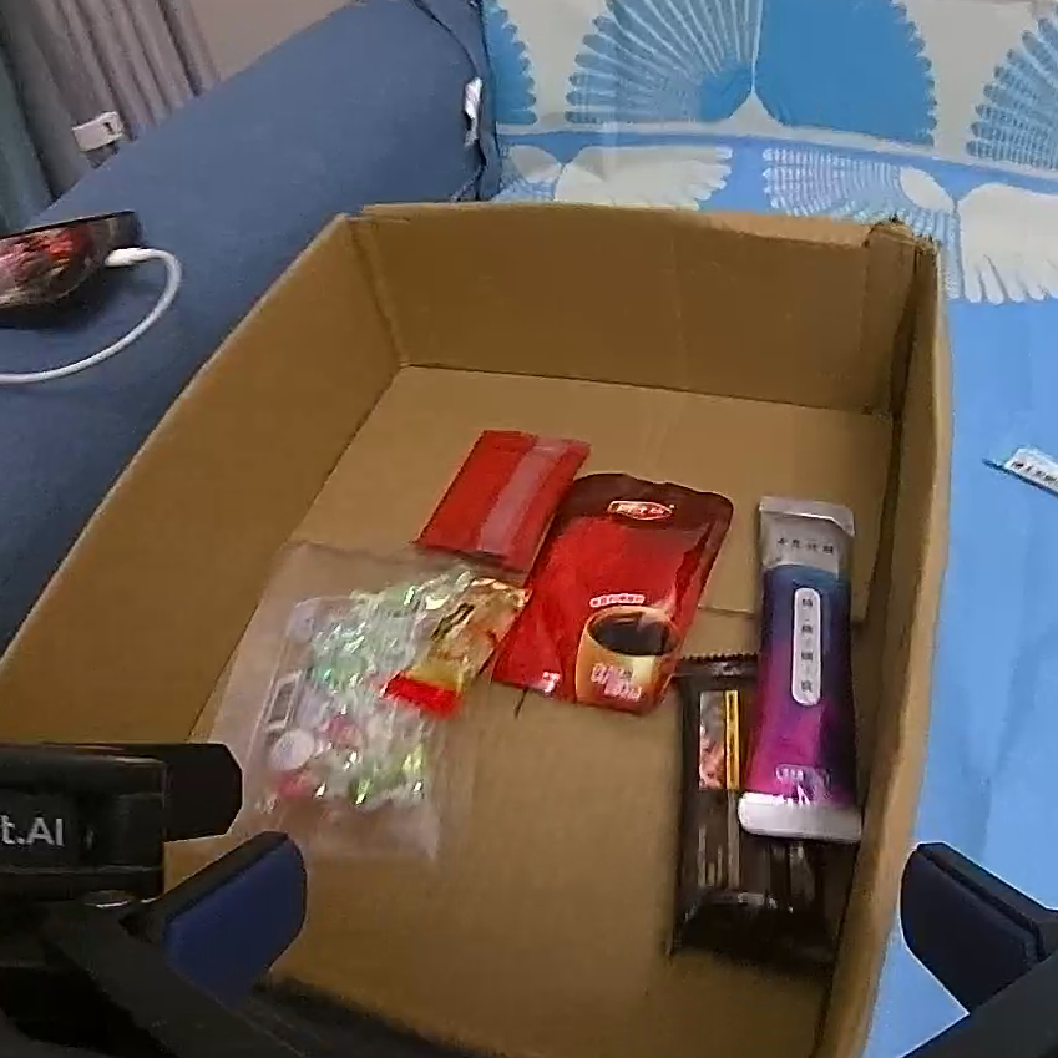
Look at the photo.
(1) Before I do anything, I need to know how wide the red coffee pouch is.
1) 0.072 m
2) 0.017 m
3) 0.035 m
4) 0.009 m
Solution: 1
